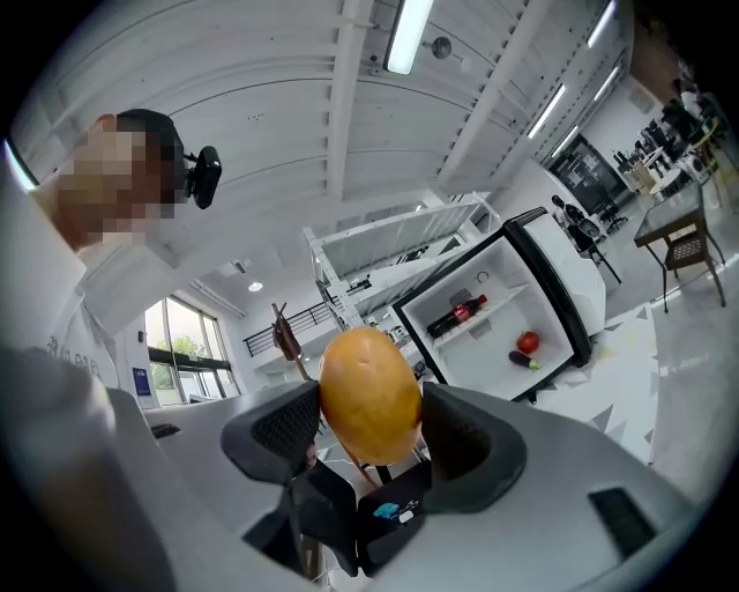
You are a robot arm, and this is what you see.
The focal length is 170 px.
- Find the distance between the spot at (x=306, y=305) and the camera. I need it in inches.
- 249.6in
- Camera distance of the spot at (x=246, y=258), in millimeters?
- 4134mm
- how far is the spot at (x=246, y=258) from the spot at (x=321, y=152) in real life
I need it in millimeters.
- 4037mm
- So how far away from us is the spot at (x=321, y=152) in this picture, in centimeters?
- 136.8cm
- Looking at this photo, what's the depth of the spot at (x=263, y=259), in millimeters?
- 4605mm
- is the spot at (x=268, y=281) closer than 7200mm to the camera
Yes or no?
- yes
